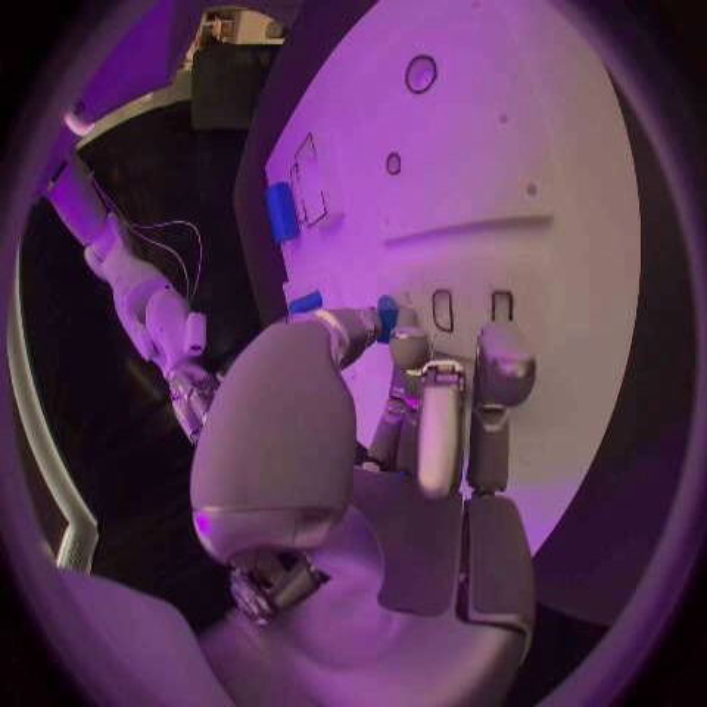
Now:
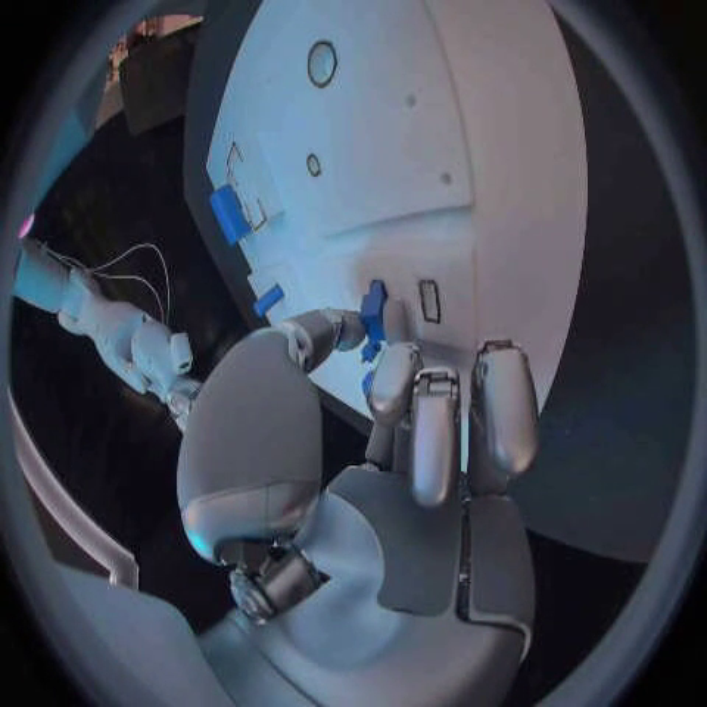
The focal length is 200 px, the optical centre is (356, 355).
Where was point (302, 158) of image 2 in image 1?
[383, 156]
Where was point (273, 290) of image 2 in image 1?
[310, 296]
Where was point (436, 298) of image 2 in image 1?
[510, 311]
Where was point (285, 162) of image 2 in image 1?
[359, 161]
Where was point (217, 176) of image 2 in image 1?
[276, 173]
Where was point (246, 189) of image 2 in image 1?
[310, 184]
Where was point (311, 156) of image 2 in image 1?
[393, 155]
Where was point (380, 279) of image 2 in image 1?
[446, 289]
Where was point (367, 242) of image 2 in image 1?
[437, 248]
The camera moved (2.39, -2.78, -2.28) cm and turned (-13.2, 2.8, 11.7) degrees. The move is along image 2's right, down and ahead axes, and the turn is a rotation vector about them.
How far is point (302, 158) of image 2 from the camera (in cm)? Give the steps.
Same point in image 1: (383, 156)
Lens distortion: too large to triangulate
Depth by eye ~ 10.7 cm
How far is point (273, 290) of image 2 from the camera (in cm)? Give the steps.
Same point in image 1: (310, 296)
Lens distortion: too large to triangulate
Depth by eye ~ 22.1 cm
